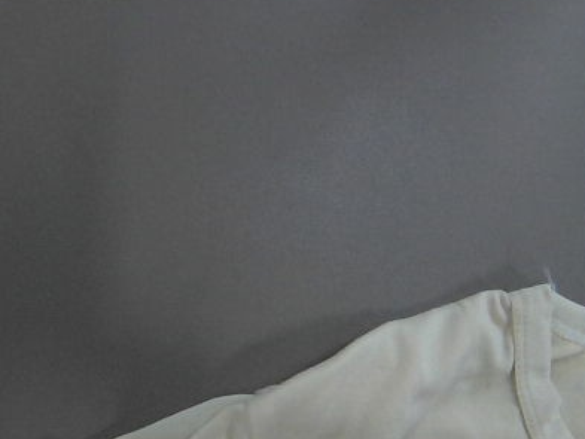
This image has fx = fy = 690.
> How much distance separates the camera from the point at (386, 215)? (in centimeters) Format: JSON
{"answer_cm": 26.7}
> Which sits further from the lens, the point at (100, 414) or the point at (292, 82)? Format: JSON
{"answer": "point at (292, 82)"}
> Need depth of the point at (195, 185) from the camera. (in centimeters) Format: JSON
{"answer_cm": 23.9}
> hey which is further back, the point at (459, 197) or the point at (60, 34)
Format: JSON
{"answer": "point at (459, 197)"}
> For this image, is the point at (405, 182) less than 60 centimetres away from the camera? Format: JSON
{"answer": true}
